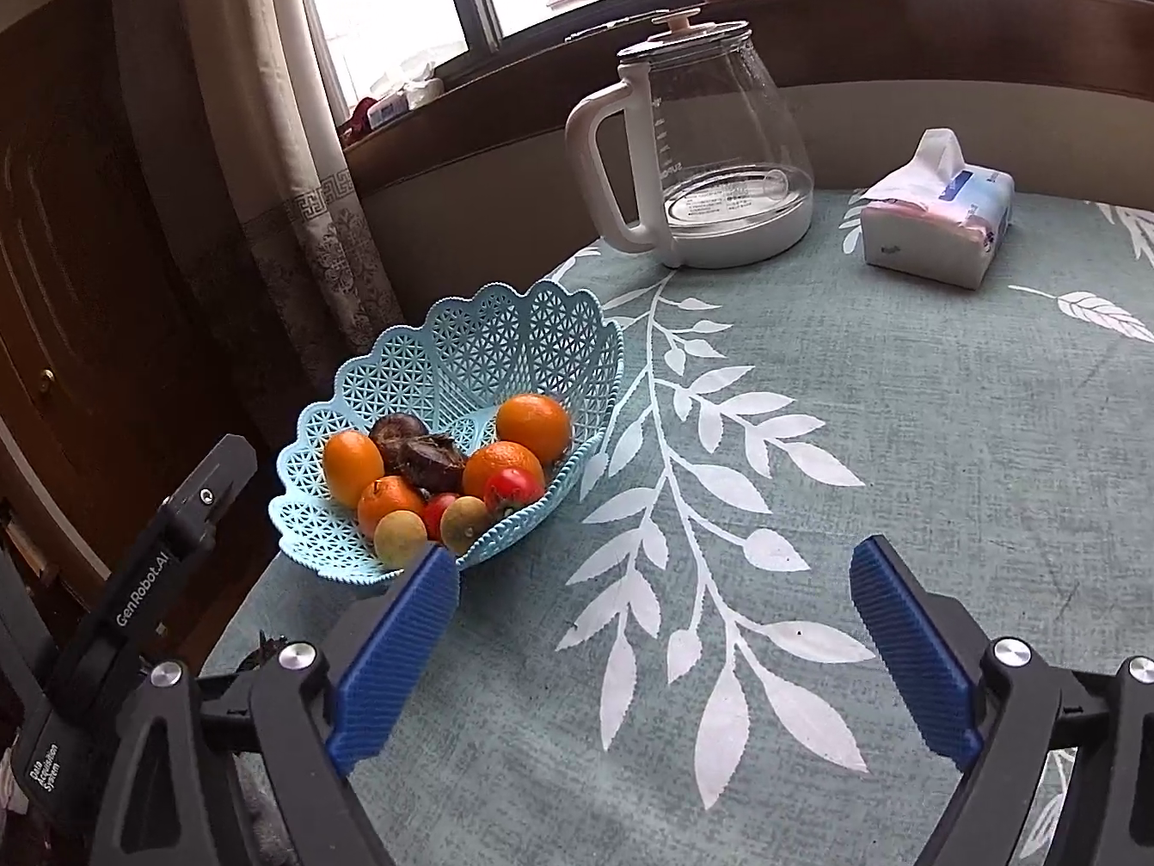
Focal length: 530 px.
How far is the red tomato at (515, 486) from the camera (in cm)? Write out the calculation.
Actual span ≈ 2.3 cm
Edge pixels: (485, 502), (534, 477)
Span in pixels = √((534 − 485)² + (502 − 477)²) = 55 px
Distance = focal length × actual span / span in pixels = 530 × 2.3 / 55 = 22.2 cm
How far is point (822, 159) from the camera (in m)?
0.530
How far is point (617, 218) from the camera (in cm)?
38.5
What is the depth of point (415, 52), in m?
0.803
